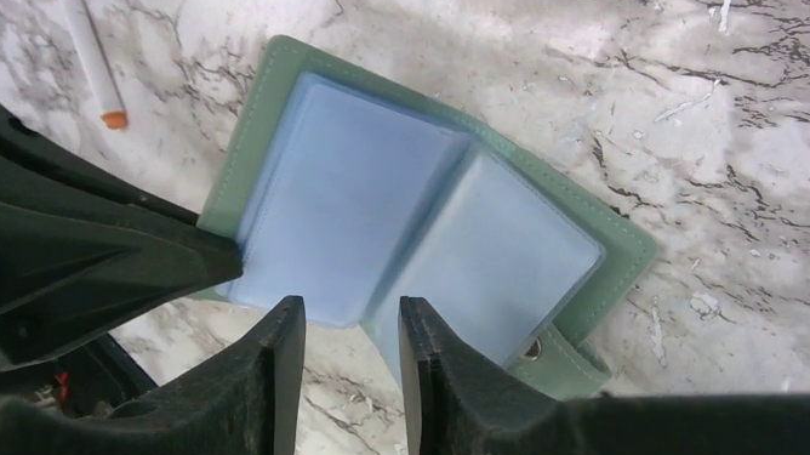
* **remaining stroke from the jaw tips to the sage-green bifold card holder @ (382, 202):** 5.1 cm
